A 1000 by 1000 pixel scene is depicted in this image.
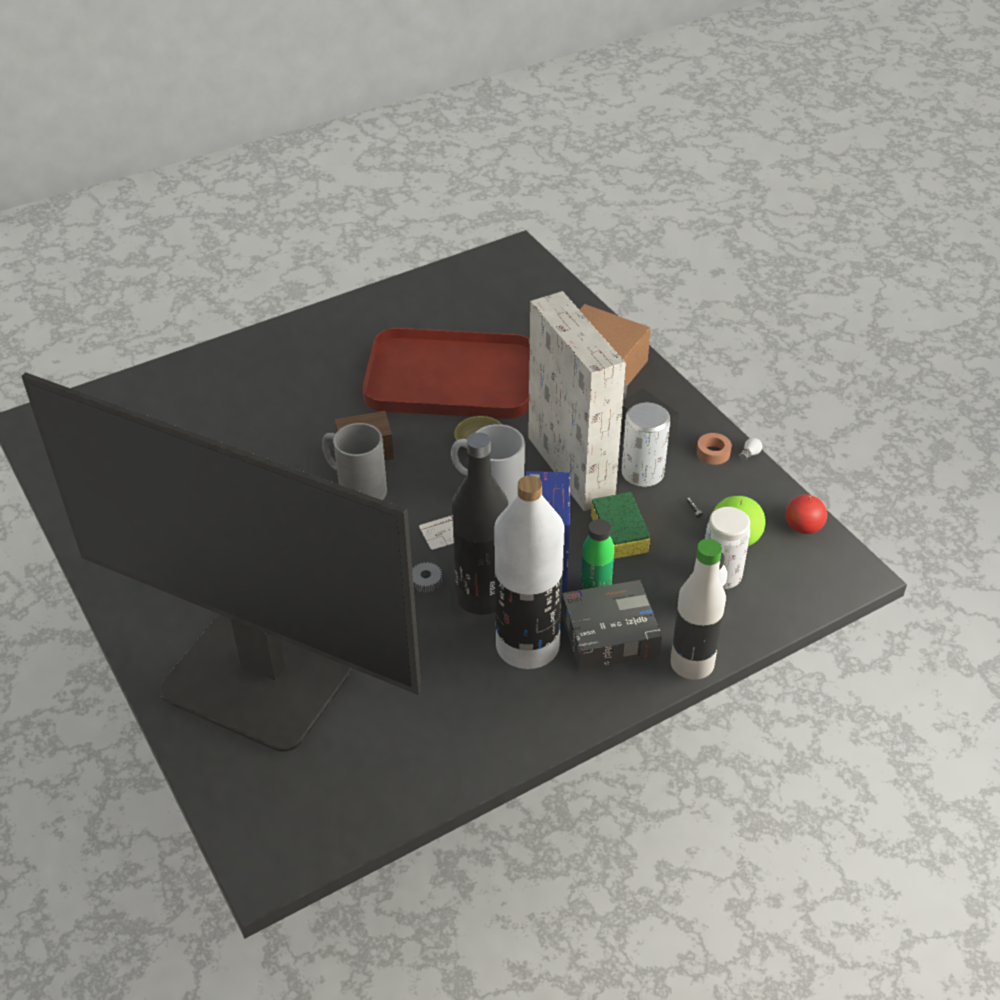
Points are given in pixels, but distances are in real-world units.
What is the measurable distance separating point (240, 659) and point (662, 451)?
69.9cm

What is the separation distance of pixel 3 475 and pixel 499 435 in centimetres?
152.3

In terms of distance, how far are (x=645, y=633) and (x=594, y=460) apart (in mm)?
291

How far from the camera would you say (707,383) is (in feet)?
10.821

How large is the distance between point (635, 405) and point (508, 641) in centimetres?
44.7

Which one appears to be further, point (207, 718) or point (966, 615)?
point (966, 615)

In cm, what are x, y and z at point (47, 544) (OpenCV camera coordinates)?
(-97.7, 9.6, 293.4)

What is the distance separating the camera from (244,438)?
86.15 inches

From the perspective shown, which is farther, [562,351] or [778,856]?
[778,856]

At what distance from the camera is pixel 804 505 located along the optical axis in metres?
1.999

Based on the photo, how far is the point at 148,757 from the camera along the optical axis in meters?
2.547

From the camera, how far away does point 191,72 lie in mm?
3866

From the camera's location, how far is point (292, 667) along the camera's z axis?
6.064 ft

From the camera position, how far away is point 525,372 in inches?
90.38

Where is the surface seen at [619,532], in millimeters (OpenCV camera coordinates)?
(175, 47, 1986)

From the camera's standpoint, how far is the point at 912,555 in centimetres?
289.7

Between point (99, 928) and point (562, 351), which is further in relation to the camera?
point (99, 928)
